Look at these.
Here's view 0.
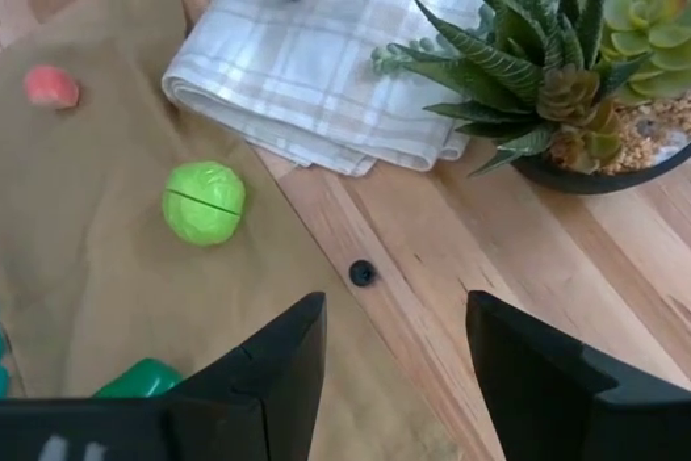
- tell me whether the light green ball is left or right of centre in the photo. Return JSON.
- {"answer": "left"}
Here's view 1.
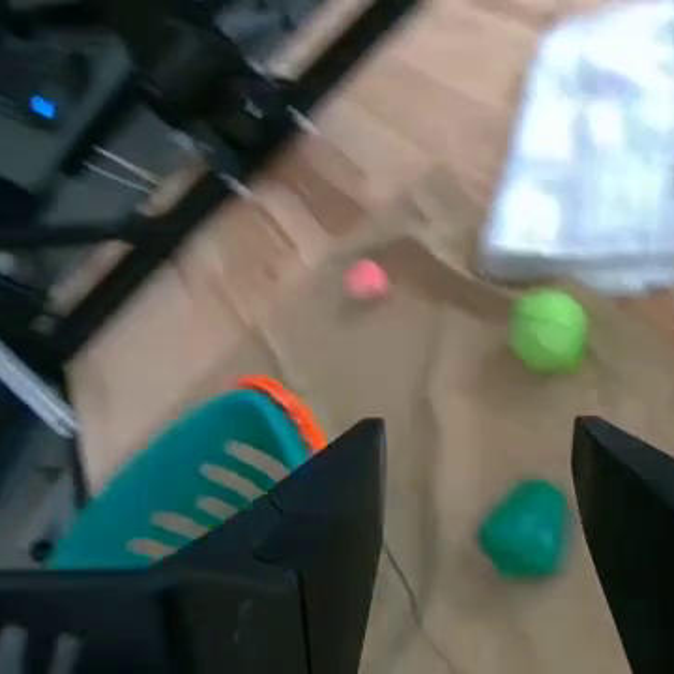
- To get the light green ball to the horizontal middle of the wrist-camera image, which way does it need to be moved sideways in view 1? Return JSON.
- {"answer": "left"}
